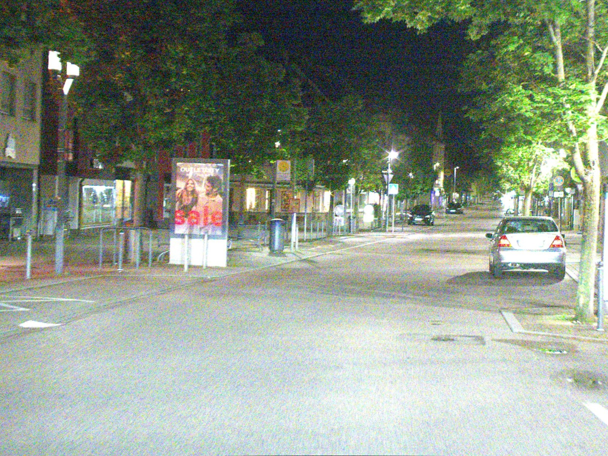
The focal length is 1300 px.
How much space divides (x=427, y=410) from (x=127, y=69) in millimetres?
24608

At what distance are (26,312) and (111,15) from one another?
45.6 feet

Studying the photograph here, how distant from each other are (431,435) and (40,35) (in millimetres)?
11758

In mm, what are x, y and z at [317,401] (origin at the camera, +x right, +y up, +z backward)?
(107, -1369, -10372)

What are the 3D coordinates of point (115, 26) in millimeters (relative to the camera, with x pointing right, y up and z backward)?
(-4410, 4698, -30549)

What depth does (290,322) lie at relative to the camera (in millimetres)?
17359

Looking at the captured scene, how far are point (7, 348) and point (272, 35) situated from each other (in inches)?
1233

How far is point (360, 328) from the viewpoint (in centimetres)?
1660

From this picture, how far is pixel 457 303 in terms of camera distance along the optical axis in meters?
21.5

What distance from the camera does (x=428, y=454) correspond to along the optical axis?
8.26 meters

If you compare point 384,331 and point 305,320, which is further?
point 305,320

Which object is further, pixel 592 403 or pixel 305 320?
pixel 305 320

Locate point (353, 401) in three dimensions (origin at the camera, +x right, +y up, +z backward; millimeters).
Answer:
(400, -1371, -10383)

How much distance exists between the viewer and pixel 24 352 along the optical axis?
13.3 meters

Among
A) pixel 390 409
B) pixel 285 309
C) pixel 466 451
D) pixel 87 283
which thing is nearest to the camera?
pixel 466 451

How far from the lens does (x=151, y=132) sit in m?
31.8

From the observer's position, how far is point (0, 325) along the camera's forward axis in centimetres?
1587

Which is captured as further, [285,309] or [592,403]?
[285,309]

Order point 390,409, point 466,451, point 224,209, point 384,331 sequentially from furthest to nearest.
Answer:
point 224,209 > point 384,331 > point 390,409 > point 466,451

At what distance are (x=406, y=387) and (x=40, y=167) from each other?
3510 centimetres

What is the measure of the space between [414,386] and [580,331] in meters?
5.90

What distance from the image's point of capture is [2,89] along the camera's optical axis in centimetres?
4062

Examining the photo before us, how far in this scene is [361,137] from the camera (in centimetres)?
6275
